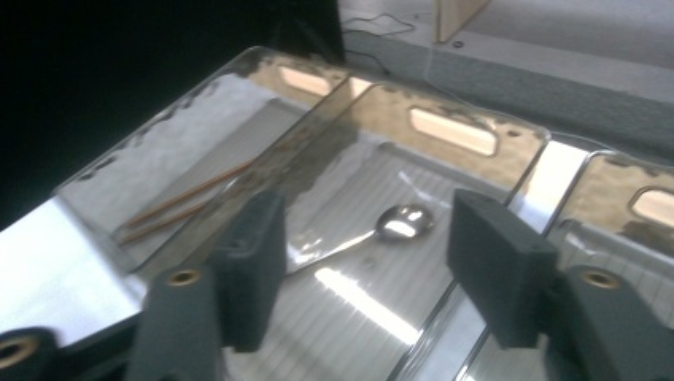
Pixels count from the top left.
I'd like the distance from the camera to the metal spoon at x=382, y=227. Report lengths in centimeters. 30.6
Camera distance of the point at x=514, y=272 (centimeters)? 7.0
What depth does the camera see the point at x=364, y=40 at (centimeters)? 184.7
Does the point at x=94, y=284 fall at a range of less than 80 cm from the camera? Yes.
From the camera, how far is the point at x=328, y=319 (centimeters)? 26.6
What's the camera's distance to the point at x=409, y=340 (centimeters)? 24.6
